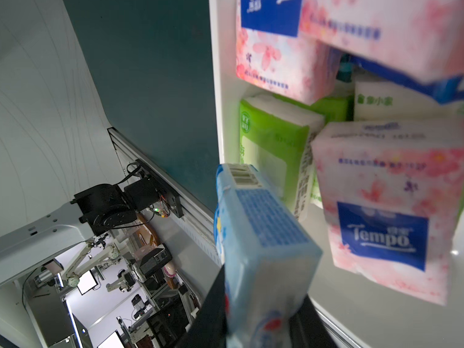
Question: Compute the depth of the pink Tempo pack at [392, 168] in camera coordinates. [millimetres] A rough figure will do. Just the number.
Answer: 79

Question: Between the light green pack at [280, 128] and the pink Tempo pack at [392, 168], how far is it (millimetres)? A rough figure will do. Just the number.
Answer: 54

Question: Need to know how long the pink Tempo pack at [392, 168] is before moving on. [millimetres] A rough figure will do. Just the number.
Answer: 78

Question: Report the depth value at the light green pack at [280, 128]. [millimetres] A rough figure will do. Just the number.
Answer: 112

